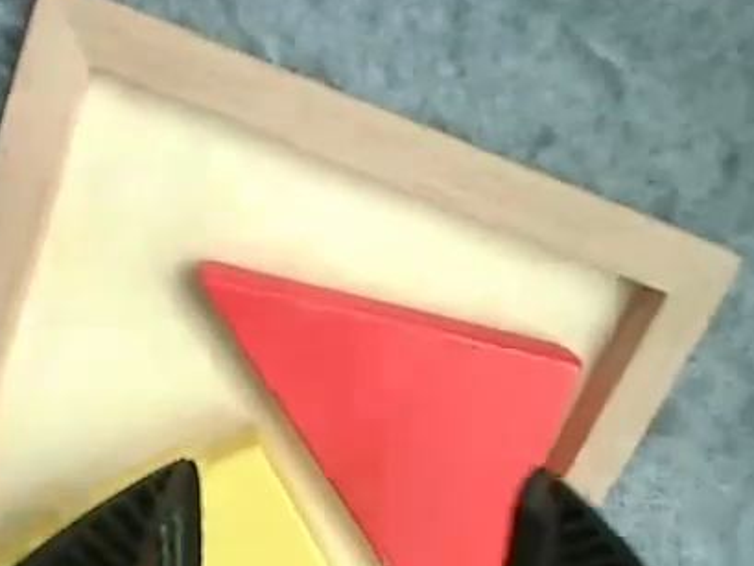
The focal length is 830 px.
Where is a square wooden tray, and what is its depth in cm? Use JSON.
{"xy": [655, 283], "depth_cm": 14.2}
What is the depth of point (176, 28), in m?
0.128
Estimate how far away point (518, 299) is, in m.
0.147
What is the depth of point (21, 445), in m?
0.153
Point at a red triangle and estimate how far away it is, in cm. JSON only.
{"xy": [426, 413], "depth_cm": 14.7}
